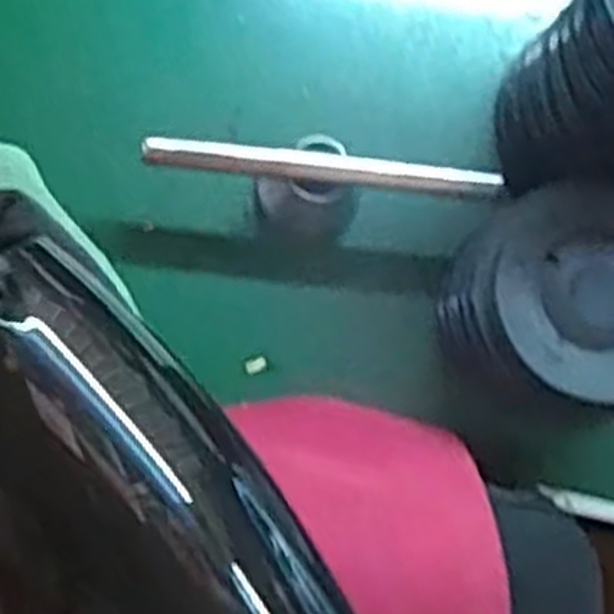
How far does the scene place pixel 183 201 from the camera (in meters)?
0.672

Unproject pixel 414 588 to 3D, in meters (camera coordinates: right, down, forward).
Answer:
(0.054, 0.142, 0.578)

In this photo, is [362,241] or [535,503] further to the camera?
[362,241]

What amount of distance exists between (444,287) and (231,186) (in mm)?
143

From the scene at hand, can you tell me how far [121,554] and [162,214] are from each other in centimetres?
32.6

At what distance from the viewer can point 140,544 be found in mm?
380

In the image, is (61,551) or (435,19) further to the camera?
(435,19)

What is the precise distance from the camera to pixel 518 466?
0.653 m

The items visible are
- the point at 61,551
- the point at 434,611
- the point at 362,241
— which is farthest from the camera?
the point at 362,241

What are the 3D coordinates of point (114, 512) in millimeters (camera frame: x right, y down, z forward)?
(-66, 70, 380)

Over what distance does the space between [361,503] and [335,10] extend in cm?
31.1

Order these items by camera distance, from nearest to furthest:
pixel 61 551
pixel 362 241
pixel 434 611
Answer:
pixel 61 551, pixel 434 611, pixel 362 241

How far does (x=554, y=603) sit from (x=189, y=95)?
359 mm

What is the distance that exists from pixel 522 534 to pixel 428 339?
0.125 m

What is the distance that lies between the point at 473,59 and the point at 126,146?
0.746 ft

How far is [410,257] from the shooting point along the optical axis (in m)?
0.667

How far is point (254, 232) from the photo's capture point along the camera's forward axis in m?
0.674

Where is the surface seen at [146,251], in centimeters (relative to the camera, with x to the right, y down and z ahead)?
(-9.9, -3.4, 67.1)

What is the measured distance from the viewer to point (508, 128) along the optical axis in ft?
2.213

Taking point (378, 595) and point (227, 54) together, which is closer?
point (378, 595)

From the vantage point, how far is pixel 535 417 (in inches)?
25.67

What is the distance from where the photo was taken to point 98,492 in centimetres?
38.0

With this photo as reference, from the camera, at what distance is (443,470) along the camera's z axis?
0.602 m
